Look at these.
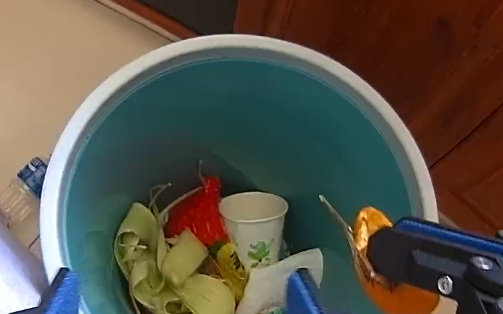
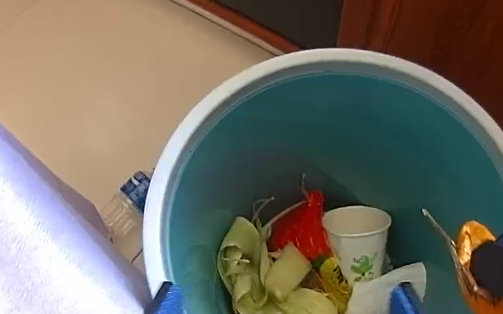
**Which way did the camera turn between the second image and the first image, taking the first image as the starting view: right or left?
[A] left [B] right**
A

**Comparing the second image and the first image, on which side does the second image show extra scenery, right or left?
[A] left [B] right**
A

